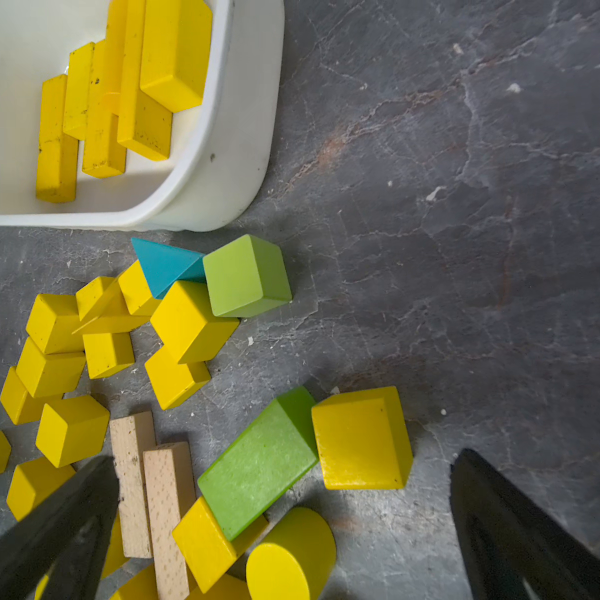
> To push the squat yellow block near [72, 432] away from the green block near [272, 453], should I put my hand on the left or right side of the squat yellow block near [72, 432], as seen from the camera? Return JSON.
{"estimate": "right"}
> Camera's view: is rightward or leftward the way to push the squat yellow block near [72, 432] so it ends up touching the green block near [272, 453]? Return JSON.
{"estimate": "rightward"}
